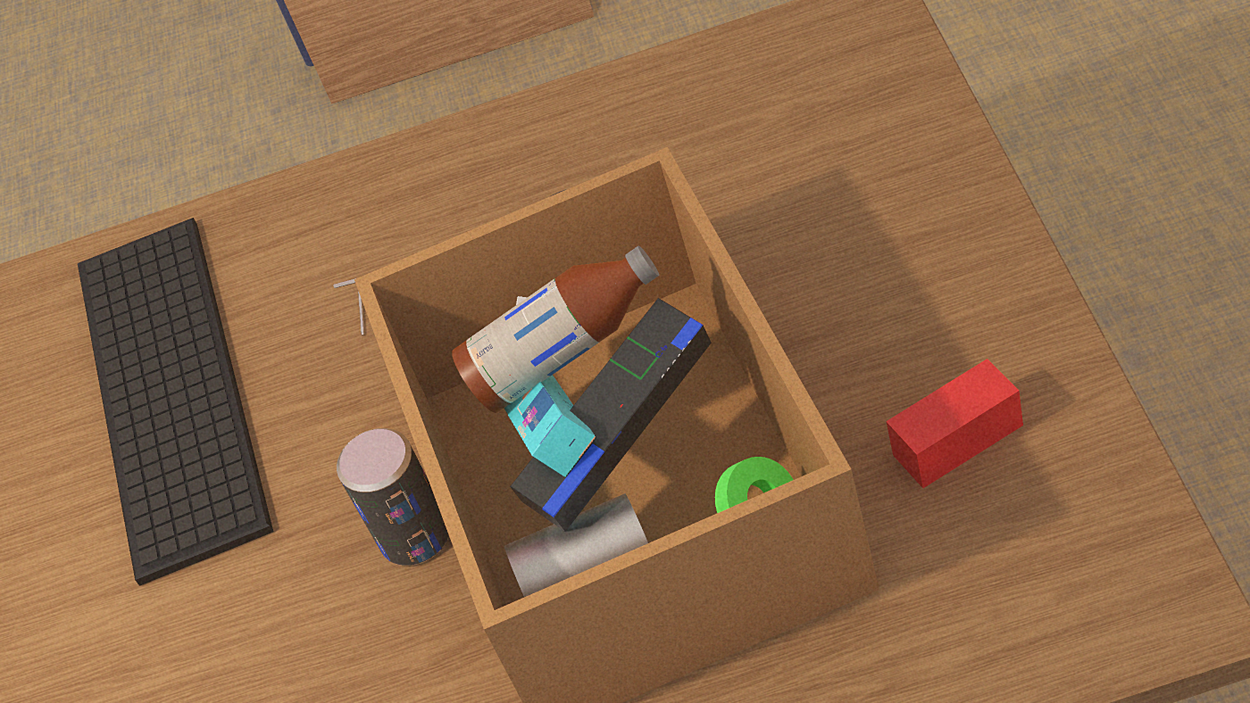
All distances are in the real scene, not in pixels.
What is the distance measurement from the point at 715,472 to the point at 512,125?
0.526m

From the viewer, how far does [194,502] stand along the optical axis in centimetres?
181.1

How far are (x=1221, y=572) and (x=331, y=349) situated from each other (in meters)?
0.858

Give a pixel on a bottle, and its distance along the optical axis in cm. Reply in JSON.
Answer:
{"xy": [550, 328], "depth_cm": 160.7}

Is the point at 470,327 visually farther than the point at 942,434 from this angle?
Yes

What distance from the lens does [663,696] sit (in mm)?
1593

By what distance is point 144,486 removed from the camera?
1.839m

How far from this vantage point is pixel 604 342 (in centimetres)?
184.3

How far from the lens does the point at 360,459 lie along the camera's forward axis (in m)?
1.661

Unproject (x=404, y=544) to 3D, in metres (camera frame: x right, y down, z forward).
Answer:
(-0.191, 0.167, 1.702)

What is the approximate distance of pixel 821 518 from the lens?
1.515 meters

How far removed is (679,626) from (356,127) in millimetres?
1750

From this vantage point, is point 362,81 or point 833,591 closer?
point 833,591

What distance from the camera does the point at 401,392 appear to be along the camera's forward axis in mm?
1633

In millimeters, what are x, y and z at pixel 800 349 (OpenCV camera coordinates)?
(159, -2, 1789)

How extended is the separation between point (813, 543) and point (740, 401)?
0.255 meters

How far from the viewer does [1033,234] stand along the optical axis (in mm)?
1813

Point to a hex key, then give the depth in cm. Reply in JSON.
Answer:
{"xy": [360, 304], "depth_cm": 194.4}

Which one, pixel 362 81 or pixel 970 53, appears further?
pixel 362 81
